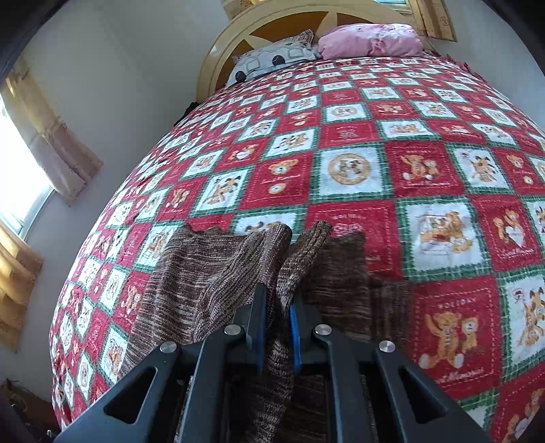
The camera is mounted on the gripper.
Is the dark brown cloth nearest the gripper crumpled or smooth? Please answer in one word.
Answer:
Crumpled
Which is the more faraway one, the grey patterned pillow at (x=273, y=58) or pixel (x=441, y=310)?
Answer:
the grey patterned pillow at (x=273, y=58)
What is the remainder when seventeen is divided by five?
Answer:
The remainder is two.
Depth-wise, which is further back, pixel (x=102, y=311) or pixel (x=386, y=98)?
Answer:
pixel (x=386, y=98)
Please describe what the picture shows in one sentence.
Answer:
A dark gripper reaches towards brown patterned fabric lying on a bed with a red, green and white bedspread, with two pillows against a curved headboard.
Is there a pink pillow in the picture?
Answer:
Yes, there is a pink pillow near the headboard.
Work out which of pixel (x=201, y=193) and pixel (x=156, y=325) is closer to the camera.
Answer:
pixel (x=156, y=325)
